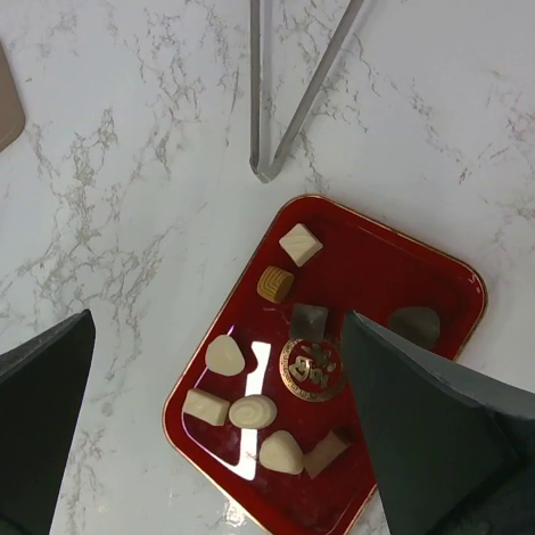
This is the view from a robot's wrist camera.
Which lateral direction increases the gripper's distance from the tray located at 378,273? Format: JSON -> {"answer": "left"}
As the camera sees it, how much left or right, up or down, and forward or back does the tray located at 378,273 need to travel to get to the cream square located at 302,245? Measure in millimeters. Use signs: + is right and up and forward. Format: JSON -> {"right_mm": -57, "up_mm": 23, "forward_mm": 13}
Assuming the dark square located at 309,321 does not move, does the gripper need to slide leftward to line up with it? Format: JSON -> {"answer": false}
